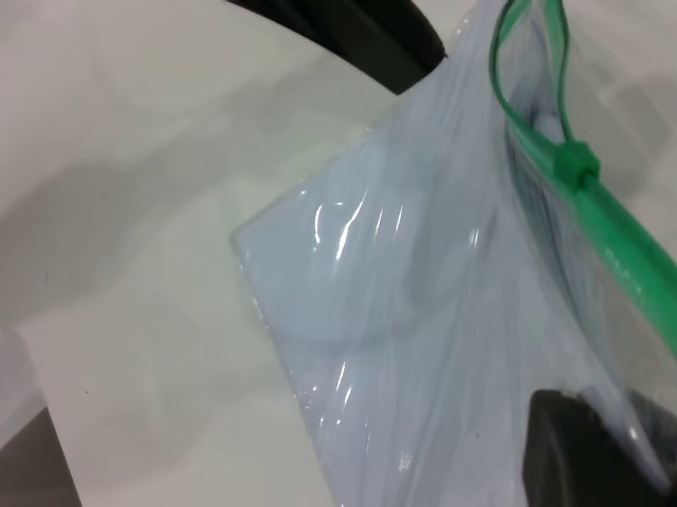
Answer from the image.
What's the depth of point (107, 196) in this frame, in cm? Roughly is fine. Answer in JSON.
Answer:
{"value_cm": 48}
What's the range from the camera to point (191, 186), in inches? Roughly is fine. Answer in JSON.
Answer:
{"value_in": 17}
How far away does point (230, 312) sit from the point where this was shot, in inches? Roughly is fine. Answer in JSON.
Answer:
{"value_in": 15}
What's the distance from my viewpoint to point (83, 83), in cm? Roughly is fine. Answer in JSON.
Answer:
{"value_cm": 54}
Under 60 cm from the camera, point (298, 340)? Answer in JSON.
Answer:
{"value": true}
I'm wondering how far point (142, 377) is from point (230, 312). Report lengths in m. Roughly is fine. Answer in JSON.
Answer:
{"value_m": 0.07}
